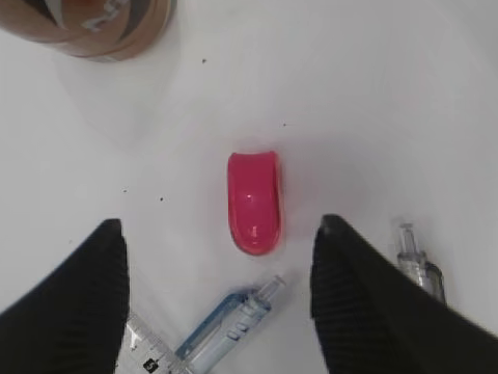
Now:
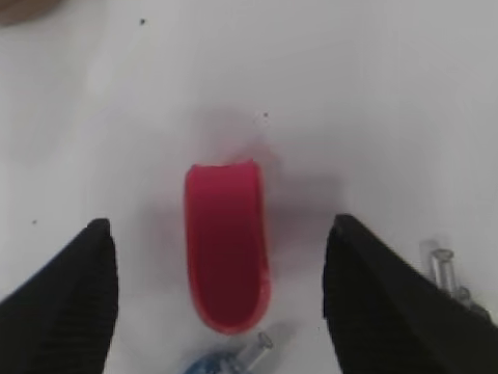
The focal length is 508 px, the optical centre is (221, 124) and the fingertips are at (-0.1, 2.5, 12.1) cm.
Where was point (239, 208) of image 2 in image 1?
[262, 184]
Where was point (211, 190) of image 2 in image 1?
[244, 171]
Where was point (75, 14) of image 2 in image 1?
[161, 54]
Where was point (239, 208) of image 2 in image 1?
[262, 184]
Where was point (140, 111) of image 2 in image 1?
[199, 117]
